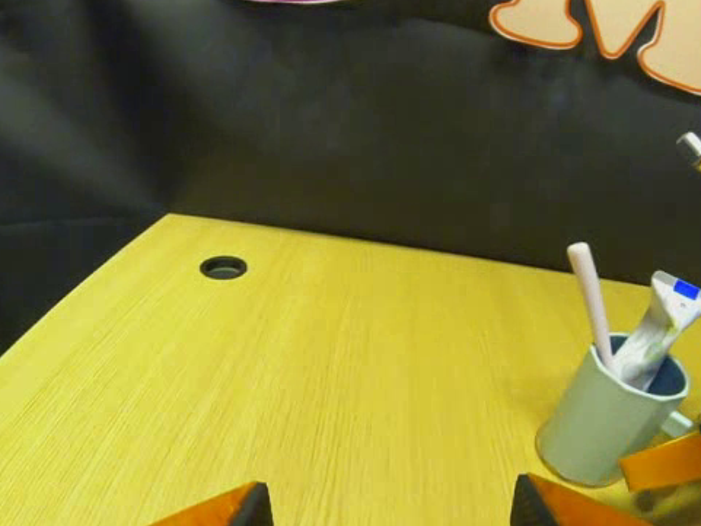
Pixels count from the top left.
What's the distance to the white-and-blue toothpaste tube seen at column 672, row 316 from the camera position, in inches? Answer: 9.3 inches.
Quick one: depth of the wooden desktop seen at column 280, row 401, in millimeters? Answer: 340 millimeters.
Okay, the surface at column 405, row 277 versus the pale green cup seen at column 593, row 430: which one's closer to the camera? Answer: The pale green cup seen at column 593, row 430.
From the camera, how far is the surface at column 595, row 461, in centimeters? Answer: 27.2 centimeters.
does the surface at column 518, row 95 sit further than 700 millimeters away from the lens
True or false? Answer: False.
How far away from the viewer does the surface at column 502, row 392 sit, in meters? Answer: 0.380 meters.
